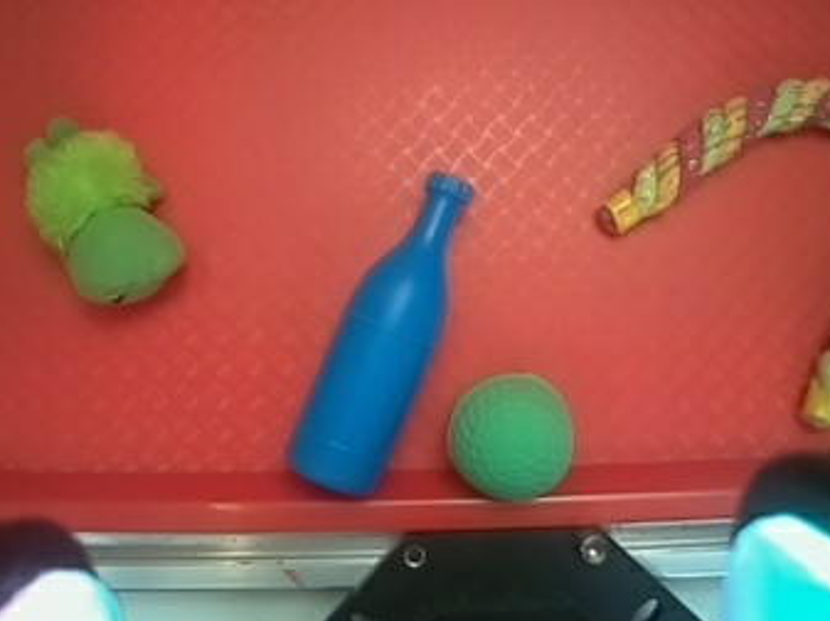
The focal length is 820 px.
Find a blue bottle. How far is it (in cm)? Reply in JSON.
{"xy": [378, 361], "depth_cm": 26.3}
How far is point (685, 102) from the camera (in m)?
0.31
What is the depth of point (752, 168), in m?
0.30
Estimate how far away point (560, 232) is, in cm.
29.9
